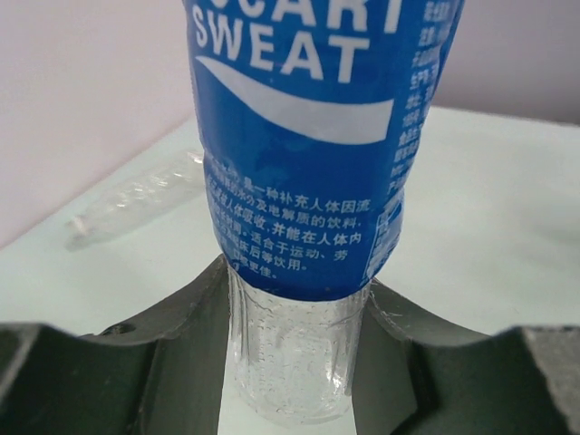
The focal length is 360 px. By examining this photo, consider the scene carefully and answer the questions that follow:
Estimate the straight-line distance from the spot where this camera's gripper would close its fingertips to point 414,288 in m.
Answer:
0.276

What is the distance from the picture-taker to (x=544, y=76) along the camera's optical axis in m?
0.594

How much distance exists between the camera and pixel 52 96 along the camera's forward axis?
0.526 meters

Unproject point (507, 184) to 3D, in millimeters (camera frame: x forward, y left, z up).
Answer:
(483, -295, 49)

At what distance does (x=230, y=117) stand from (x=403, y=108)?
1.25 inches

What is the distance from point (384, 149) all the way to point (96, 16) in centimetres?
65.4

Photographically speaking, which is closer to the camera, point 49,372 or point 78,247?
point 49,372

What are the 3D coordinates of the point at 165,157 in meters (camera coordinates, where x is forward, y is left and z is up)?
(0.650, 0.235, 0.116)

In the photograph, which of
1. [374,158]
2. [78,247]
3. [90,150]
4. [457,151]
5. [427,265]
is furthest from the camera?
[90,150]

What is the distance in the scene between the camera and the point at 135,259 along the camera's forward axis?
0.472 m

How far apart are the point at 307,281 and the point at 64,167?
621mm

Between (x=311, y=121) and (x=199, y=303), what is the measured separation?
59 mm

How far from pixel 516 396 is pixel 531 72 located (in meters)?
0.732

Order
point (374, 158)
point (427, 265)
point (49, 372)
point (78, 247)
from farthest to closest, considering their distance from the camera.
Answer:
point (78, 247) → point (427, 265) → point (374, 158) → point (49, 372)

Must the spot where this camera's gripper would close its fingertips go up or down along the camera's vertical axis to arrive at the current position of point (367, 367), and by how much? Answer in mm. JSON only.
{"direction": "down", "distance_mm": 23}

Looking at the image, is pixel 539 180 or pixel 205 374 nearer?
pixel 205 374

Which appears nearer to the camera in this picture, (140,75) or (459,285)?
(459,285)

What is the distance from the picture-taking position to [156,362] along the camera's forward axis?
6.1 cm

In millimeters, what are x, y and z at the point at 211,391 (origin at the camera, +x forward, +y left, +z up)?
(104, 24, -51)

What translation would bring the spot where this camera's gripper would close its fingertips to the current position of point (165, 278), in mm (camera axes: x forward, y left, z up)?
(291, 157, -55)

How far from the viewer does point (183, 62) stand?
704 mm

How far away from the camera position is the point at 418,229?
0.445 meters

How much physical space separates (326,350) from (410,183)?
1.451 feet

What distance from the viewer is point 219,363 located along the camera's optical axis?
0.116m

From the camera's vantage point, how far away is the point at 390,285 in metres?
0.390

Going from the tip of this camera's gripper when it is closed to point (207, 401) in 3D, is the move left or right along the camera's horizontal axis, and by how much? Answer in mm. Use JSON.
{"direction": "left", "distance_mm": 22}

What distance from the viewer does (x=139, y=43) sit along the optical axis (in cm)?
61.5
